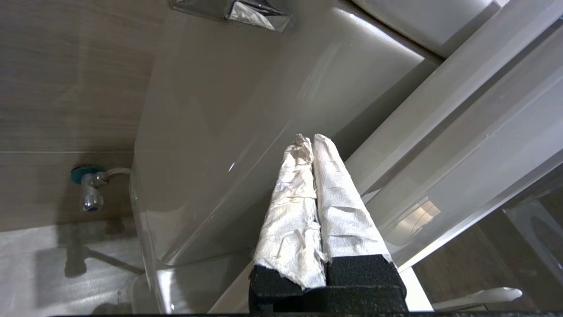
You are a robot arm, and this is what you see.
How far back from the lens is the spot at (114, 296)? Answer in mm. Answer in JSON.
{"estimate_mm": 590}

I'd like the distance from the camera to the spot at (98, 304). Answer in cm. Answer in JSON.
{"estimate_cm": 57.2}

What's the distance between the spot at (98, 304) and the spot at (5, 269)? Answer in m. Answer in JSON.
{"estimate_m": 0.182}

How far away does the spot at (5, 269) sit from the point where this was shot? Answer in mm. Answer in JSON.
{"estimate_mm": 547}

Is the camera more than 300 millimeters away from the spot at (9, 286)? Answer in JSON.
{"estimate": true}

